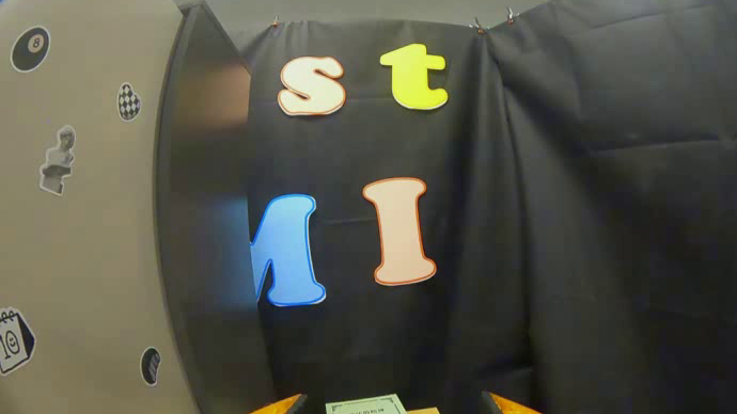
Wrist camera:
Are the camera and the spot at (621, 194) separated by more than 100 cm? nope
